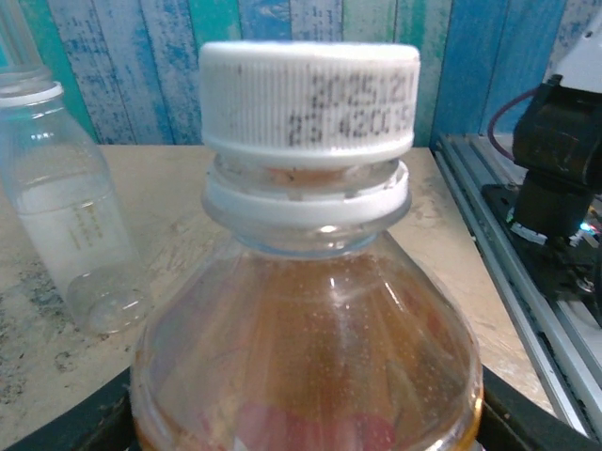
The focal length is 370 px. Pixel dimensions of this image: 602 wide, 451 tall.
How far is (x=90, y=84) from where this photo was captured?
0.67m

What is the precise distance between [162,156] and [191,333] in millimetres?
602

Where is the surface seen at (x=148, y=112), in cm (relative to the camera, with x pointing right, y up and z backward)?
(-29.1, 21.5, -68.9)

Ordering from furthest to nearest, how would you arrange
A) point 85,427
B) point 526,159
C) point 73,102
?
point 73,102 → point 526,159 → point 85,427

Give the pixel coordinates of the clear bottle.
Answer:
(71, 225)

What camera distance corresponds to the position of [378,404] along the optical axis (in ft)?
0.17

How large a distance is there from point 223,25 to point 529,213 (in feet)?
1.72

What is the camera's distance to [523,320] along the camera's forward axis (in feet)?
1.01

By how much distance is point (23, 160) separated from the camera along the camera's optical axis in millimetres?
219

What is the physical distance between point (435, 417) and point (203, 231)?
39.1cm

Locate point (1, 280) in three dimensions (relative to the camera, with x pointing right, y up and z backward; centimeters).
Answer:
(-29.9, -5.4, -36.0)

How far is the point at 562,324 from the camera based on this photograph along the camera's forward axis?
30.2 centimetres

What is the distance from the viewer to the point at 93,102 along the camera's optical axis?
27.25 inches

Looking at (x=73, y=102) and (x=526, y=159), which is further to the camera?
(x=73, y=102)

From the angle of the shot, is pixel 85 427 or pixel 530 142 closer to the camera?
pixel 85 427

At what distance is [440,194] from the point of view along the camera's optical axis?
0.48 metres

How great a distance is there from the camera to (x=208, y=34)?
0.60 m

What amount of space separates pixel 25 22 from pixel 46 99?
22.78 inches
